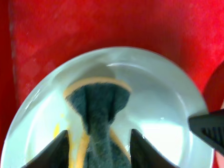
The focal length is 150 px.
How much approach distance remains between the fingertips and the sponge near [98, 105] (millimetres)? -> About 30 mm.
